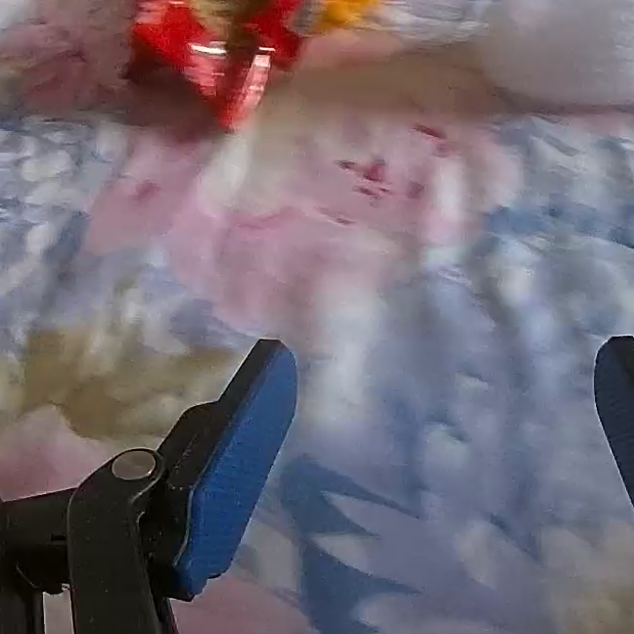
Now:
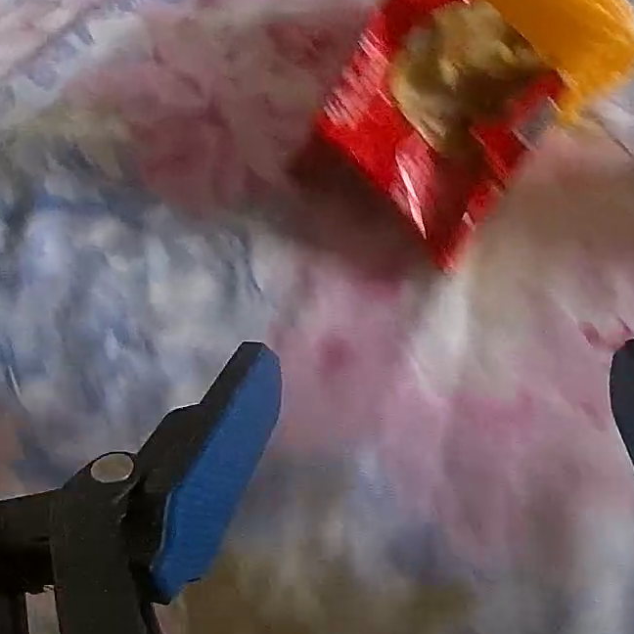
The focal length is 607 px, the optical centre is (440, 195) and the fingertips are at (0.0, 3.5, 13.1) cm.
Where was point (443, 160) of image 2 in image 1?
[230, 48]
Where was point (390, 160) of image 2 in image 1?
[185, 49]
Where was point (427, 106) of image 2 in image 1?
[216, 10]
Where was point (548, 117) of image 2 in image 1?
[315, 12]
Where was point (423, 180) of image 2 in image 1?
[211, 62]
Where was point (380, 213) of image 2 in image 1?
[185, 93]
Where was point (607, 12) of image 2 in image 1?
out of view
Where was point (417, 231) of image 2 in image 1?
[204, 96]
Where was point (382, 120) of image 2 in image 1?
[177, 20]
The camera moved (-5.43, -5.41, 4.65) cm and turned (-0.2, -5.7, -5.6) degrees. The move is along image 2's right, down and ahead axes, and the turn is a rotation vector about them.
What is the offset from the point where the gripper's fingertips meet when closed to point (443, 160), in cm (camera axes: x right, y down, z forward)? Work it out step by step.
Match in image 1: (230, 48)
Lens distortion: too large to triangulate
Depth by eye ~ 17.4 cm
Right of the camera = (x - centre x) * depth / focal length = (443 - 440) * 17.4 / 607 = 0.1 cm
Down from the camera = (y - centre y) * depth / focal length = (160 - 195) * 17.4 / 607 = -1.0 cm
Offset = (right, down, depth) - fingertips = (0.1, -1.0, 17.4) - (0.0, 3.5, 13.1) = (0.1, -4.5, 4.3) cm
Between the fingers? no
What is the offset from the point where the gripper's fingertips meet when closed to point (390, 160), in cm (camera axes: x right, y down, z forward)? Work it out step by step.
Match in image 1: (185, 49)
Lens distortion: too large to triangulate
Depth by eye ~ 16.8 cm
Right of the camera = (x - centre x) * depth / focal length = (390 - 440) * 16.8 / 607 = -1.4 cm
Down from the camera = (y - centre y) * depth / focal length = (160 - 195) * 16.8 / 607 = -1.0 cm
Offset = (right, down, depth) - fingertips = (-1.4, -1.0, 16.8) - (0.0, 3.5, 13.1) = (-1.4, -4.5, 3.7) cm
Between the fingers? no
